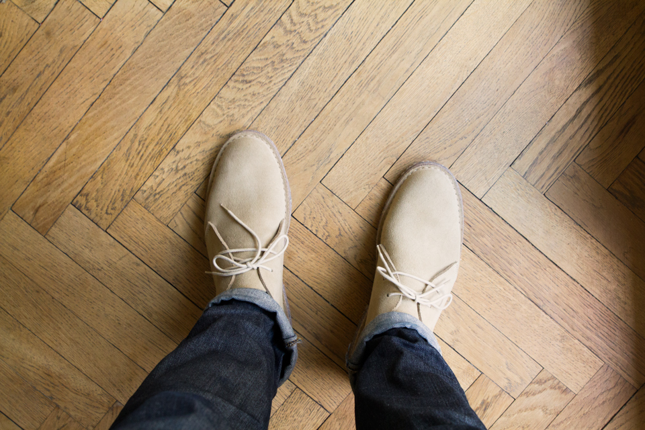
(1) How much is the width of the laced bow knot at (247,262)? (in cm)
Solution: Just about 9.3 centimetres.
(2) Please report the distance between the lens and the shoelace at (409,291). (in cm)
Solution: 54.1 centimetres from the camera.
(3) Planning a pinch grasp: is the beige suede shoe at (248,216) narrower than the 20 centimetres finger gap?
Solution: Yep
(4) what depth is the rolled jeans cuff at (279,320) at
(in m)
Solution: It's about 0.502 metres away.
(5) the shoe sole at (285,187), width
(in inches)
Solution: That'd be about 4.1 inches.
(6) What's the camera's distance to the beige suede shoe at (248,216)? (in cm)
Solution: Maybe 56.2 centimetres.
